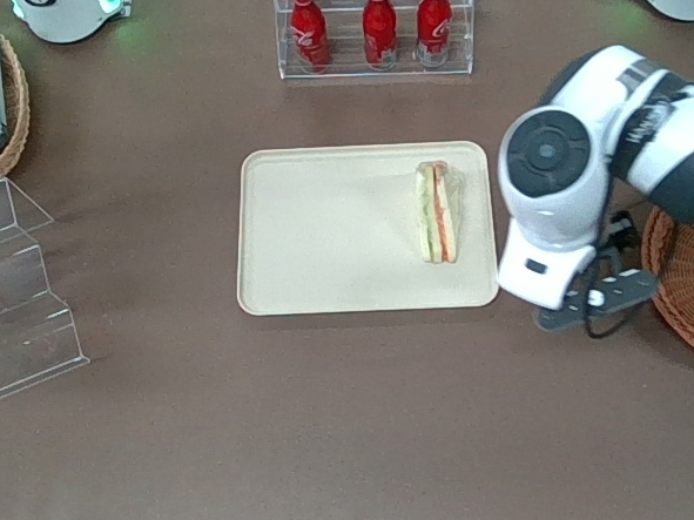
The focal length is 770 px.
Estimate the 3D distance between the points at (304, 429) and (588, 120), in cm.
62.8
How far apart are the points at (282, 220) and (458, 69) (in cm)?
37.4
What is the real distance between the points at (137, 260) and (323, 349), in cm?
31.3
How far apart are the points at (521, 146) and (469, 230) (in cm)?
54.9
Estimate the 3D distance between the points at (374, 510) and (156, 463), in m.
0.295
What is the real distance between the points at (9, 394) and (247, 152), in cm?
48.5
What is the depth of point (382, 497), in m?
1.002
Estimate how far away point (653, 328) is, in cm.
107.2
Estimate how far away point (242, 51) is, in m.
1.282
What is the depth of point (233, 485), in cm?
101.6
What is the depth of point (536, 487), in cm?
99.9
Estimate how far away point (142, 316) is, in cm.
111.5
